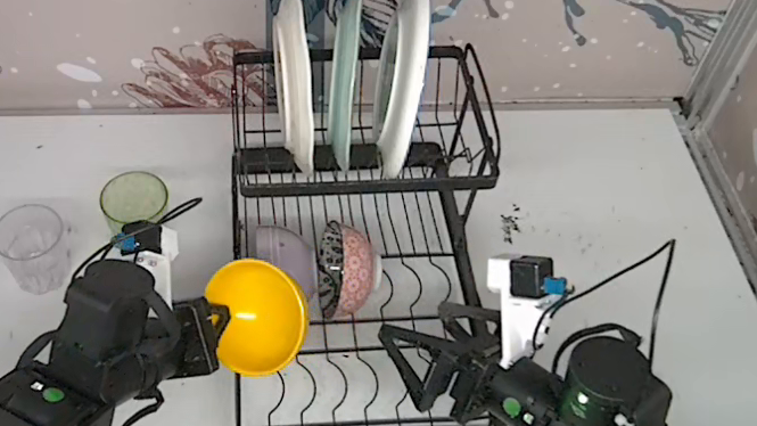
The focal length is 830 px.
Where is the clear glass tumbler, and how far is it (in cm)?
(31, 238), 104.9 cm
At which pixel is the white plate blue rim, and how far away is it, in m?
(403, 87), 0.774 m
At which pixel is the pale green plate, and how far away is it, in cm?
(346, 52), 77.7 cm
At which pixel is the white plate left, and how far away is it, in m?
(290, 56), 0.781 m
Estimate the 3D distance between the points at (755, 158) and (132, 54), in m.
0.883
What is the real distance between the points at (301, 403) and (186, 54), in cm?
54.0
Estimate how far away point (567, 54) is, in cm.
121.8
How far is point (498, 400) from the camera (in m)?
0.689
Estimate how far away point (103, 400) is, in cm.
63.9
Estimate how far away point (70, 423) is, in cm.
59.8
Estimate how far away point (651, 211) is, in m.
1.116
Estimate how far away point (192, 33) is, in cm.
117.9
